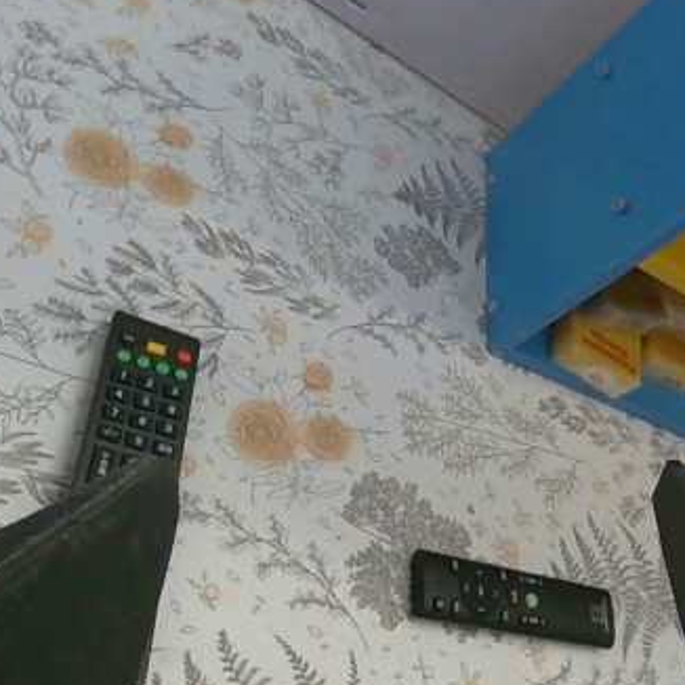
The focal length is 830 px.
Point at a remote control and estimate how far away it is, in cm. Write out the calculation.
Location: (463, 591)
Edges: (508, 628), (518, 572)
Size in the image = sqrt((518 - 508)^2 + (628 - 572)^2) = 57 px
True size: about 3.4 cm
Depth = focal length * true size / size in the image = 830 * 3.4 / 57 = 49.5 cm
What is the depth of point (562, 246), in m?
0.55
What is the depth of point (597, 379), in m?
0.61
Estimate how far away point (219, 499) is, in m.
0.42
